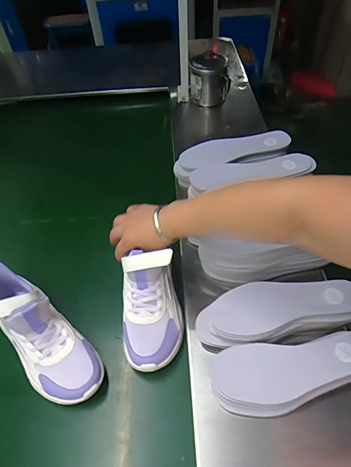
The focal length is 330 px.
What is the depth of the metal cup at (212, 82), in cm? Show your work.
Edge pixels: (209, 49), (209, 107)
Actual size ≈ 16.2 cm
Apparent size = 107 − 49 = 58 px
Distance = focal length × actual size / apparent size = 330 × 16.2 / 58 = 92.2 cm
